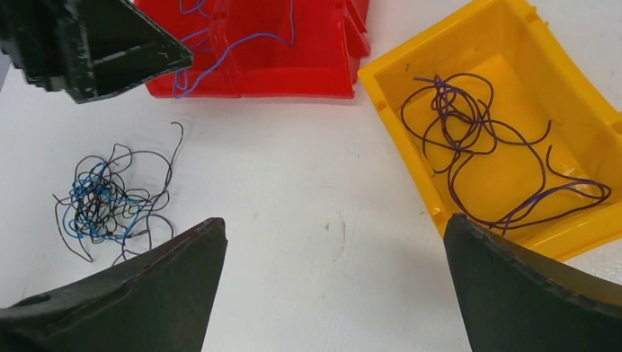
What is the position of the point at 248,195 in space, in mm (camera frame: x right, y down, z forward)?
(-62, 20, 396)

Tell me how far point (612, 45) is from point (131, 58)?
34.6cm

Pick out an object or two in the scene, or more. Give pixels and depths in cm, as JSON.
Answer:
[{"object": "red bin", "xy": [316, 57], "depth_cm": 39.4}]

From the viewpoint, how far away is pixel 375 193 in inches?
13.37

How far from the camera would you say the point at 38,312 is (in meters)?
0.07

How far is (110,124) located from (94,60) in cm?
31.0

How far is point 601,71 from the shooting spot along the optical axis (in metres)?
0.28

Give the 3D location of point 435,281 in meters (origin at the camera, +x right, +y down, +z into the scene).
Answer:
(0.099, 0.084, 0.302)

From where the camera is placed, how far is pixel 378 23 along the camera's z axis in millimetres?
374

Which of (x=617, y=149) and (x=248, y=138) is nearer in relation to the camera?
(x=617, y=149)

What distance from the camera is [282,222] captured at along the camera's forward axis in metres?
0.37

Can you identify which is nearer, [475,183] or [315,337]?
[475,183]

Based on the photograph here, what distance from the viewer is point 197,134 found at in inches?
17.47

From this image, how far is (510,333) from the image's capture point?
0.301 ft

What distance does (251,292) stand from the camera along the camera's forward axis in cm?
37.0

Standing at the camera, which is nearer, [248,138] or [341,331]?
[341,331]

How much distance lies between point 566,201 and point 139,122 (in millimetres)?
459

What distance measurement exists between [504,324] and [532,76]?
23.8 cm
